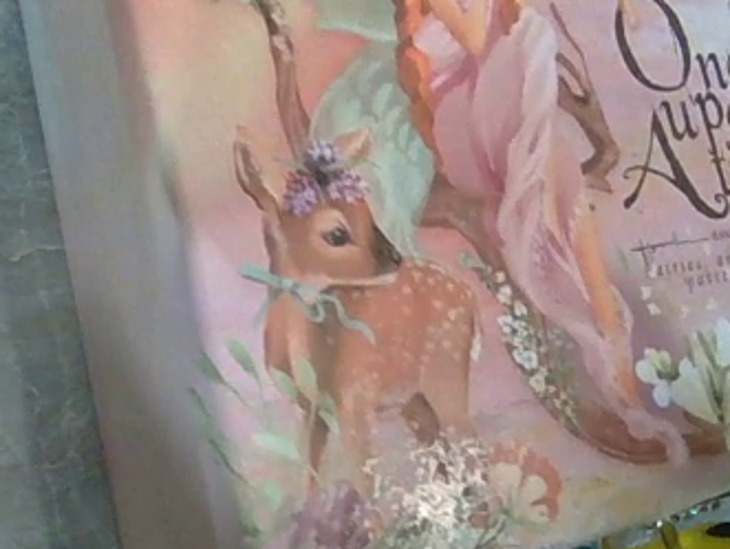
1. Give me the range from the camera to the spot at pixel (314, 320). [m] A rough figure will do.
0.15
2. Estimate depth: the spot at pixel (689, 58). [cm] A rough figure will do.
23
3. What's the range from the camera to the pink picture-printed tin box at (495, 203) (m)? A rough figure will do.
0.18
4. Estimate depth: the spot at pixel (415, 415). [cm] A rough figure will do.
16
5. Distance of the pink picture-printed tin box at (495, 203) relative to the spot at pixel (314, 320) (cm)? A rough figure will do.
5
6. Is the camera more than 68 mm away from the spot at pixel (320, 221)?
Yes.
